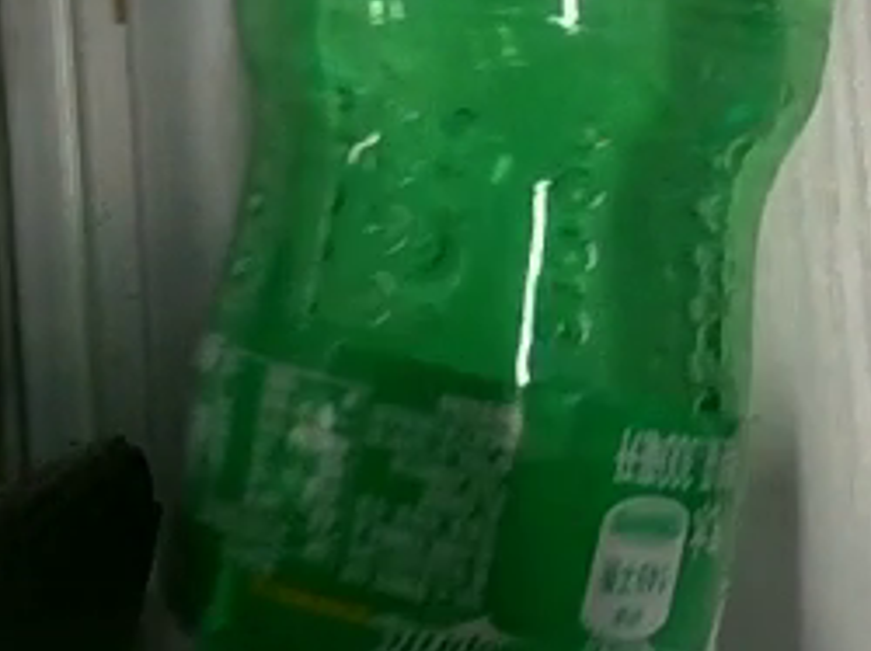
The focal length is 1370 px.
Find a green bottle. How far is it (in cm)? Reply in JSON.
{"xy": [486, 478], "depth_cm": 12.1}
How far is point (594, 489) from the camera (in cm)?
12.3
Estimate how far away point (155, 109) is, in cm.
17.9
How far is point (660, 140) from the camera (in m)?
0.125
